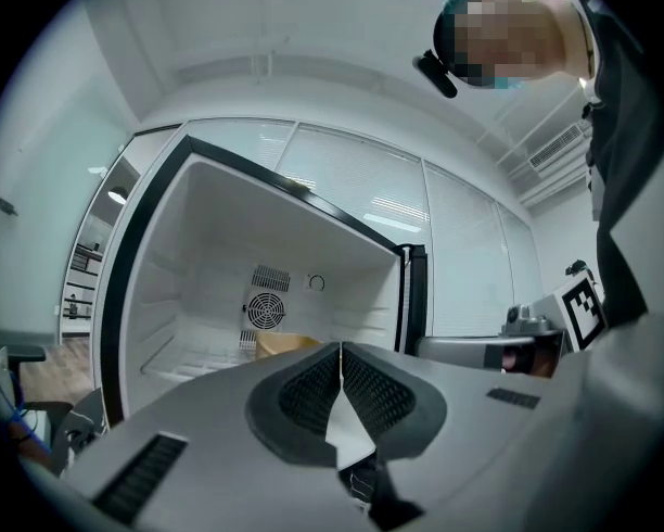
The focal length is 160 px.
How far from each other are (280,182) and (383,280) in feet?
0.871

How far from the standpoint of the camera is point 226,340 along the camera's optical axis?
0.961 ft

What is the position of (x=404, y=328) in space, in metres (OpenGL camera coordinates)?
(0.138, -0.120, -0.287)

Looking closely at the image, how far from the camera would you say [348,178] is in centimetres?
98.1

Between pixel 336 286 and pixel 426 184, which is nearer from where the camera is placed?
pixel 336 286

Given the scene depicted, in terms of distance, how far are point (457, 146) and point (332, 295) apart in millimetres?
2416

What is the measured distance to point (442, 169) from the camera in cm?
120.7

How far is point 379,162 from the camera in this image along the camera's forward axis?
3.549 feet

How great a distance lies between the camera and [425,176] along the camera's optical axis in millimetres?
1140

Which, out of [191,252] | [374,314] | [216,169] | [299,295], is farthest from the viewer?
[299,295]

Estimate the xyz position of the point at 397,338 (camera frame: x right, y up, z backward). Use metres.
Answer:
(0.125, -0.139, -0.285)

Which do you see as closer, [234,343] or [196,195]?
[196,195]

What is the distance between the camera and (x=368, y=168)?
1040 mm

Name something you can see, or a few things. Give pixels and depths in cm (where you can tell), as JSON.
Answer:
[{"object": "container", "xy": [283, 345]}, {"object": "fan grille", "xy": [264, 311], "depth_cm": 34.0}]

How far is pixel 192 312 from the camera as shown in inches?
10.23

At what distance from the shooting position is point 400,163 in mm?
1128

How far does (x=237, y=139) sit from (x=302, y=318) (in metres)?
1.340

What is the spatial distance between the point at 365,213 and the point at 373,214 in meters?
0.056
